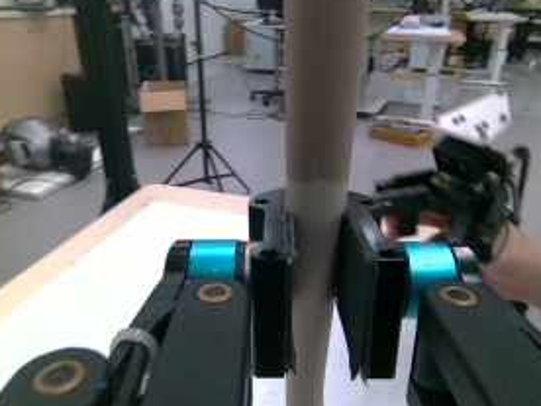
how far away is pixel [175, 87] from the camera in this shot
2888 mm
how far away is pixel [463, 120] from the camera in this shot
344 mm
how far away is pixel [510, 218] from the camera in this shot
356 mm
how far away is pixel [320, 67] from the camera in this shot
76 mm
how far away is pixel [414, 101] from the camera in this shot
4031 mm
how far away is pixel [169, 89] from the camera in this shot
2861 mm
